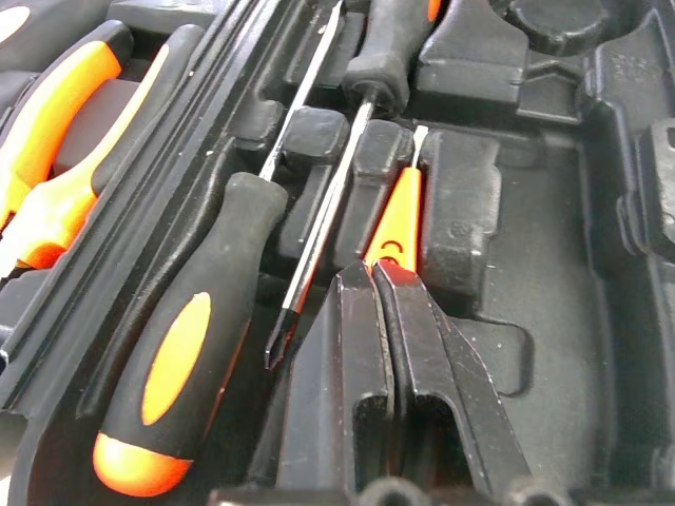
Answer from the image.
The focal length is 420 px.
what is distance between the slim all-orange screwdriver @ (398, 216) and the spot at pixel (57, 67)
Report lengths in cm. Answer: 13.7 centimeters
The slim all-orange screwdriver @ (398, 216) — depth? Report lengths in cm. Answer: 11.8 centimeters
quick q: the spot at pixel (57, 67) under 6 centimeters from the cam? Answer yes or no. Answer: no
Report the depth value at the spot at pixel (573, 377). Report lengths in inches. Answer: 4.4 inches
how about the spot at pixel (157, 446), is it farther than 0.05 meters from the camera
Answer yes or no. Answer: yes
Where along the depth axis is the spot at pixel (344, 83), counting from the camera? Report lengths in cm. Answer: 14.6 centimeters
